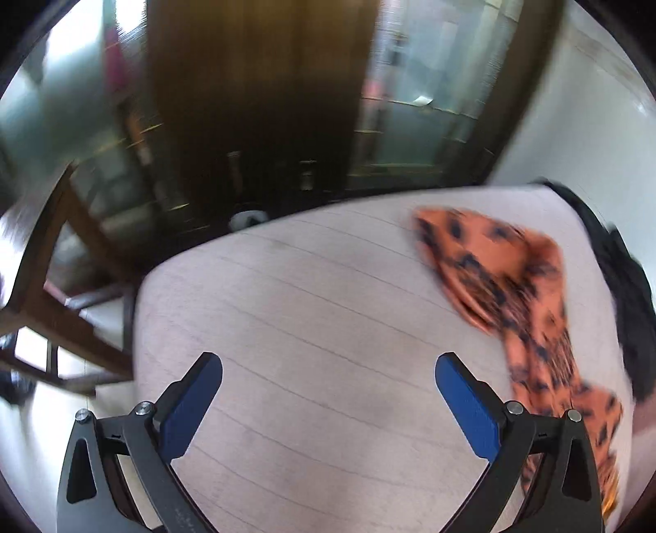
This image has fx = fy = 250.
Next: pixel (x=375, y=260) or pixel (x=363, y=152), which is closer to the camera?
=> pixel (x=375, y=260)
Next: pixel (x=421, y=373) or pixel (x=237, y=428), which is closer to the camera?
=> pixel (x=237, y=428)
Let me know the depth of pixel (x=320, y=320).
=> 0.172 m
From where this photo was taken, how far away is pixel (x=433, y=244)?
=> 0.187 m
how far pixel (x=237, y=428) from pixel (x=421, y=373)
=> 0.127 m
